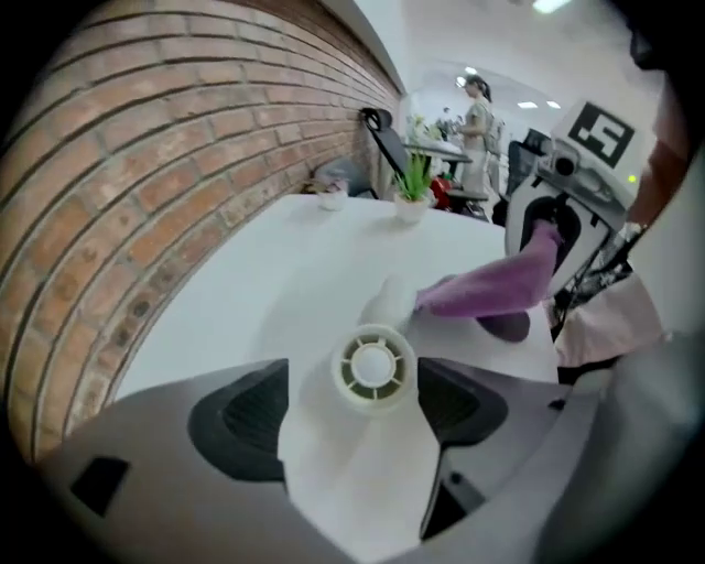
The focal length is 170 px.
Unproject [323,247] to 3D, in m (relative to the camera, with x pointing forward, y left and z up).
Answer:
(0.270, 0.051, 0.055)

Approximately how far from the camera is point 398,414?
0.12 meters

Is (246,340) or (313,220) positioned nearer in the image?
(246,340)

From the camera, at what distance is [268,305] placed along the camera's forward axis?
0.20 metres

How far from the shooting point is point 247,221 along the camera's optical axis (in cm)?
34.1

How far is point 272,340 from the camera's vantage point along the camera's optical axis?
0.17 metres

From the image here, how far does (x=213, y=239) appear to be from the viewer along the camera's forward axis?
0.27 m

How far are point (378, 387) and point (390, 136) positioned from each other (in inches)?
49.52

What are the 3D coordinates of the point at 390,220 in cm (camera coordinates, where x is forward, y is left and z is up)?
(31.1, -7.2, 11.7)

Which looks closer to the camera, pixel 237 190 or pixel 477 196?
pixel 237 190

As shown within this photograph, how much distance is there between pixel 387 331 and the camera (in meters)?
0.13

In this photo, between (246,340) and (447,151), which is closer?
(246,340)

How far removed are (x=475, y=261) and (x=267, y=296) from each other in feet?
1.06

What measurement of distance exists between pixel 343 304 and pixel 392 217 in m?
0.22

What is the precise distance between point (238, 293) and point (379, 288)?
0.20 m

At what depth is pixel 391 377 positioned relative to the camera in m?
0.11

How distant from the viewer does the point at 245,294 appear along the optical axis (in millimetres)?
215
